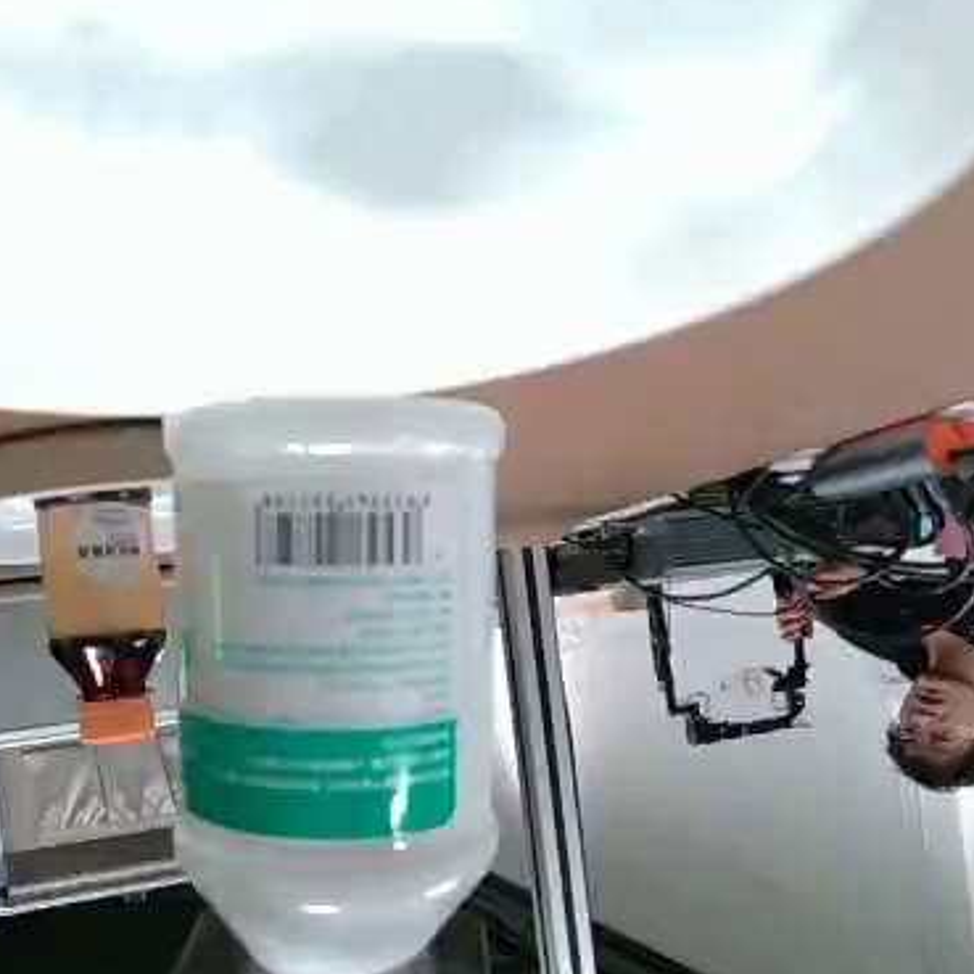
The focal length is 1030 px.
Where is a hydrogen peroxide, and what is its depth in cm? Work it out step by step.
Position in the image: (336, 700)
Edges: (180, 778), (492, 778)
Size in the image = 492 - 180 = 312 px
Physical size ≈ 4.1 cm
Depth = focal length × physical size / size in the image = 1030 × 4.1 / 312 = 13.5 cm
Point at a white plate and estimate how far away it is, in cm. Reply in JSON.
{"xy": [315, 172], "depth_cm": 15.9}
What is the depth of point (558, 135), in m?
0.159
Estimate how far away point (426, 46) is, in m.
0.132
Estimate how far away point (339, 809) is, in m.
0.126
